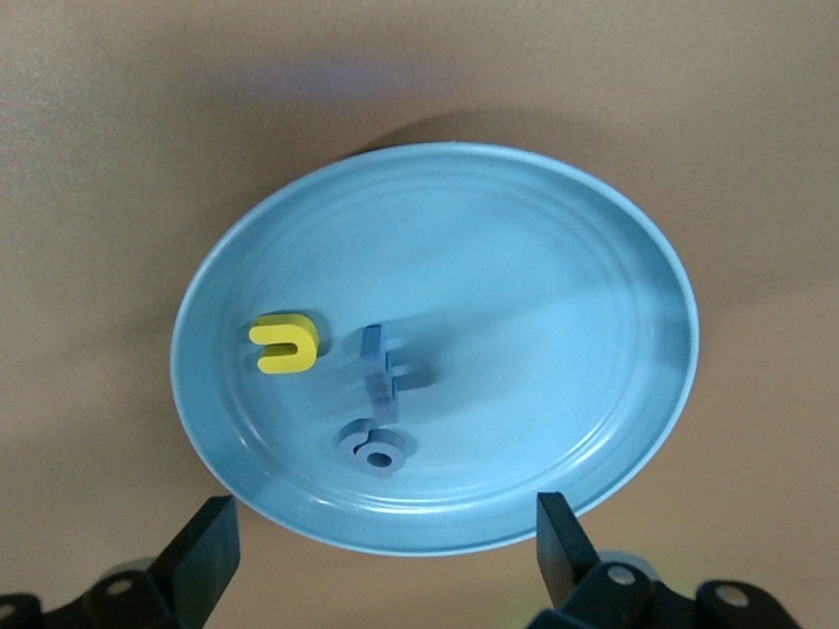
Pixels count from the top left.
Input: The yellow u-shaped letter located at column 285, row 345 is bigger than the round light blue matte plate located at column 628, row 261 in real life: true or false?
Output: False
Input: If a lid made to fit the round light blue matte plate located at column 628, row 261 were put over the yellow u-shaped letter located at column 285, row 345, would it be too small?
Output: No
